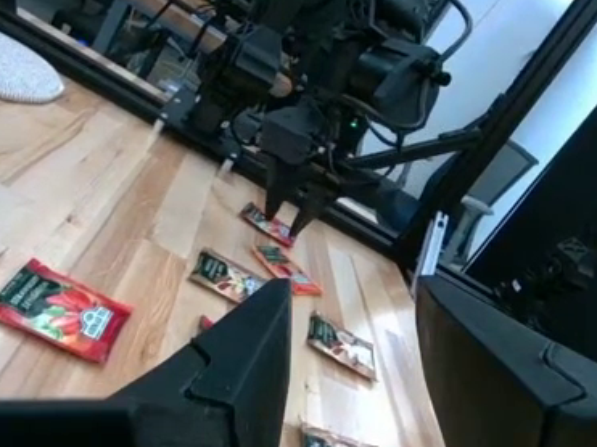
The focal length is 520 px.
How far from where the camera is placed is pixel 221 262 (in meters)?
0.50

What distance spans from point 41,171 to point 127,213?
0.269 feet

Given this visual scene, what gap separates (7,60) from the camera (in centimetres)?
60.5

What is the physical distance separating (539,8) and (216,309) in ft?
12.47

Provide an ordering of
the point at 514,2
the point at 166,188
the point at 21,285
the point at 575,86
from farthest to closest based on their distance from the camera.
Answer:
1. the point at 514,2
2. the point at 575,86
3. the point at 166,188
4. the point at 21,285

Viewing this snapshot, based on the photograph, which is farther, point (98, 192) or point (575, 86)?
point (575, 86)

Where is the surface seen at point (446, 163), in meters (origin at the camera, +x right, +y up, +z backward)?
(0.231, 0.094, -0.804)

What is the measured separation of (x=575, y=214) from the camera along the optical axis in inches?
85.90

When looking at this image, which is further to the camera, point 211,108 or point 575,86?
point 575,86

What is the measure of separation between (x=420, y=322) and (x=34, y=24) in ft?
2.65

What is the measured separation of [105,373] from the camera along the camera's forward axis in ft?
1.04

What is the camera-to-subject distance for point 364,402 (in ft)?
1.47

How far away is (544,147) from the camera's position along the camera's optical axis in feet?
10.73

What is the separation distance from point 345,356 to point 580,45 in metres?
0.54

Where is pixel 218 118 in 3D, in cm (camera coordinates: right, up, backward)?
(-11.2, 14.7, -72.9)

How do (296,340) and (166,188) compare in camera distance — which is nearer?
(296,340)

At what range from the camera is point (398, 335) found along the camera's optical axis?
23.65 inches

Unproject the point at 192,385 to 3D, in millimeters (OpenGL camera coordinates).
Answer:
(-13, -20, -64)

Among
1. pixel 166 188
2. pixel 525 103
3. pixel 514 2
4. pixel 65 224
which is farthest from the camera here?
pixel 514 2

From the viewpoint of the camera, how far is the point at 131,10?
191.9 centimetres

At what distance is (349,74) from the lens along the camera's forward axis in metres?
0.47

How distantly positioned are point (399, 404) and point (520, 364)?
440 mm

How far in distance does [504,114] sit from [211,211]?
0.44m
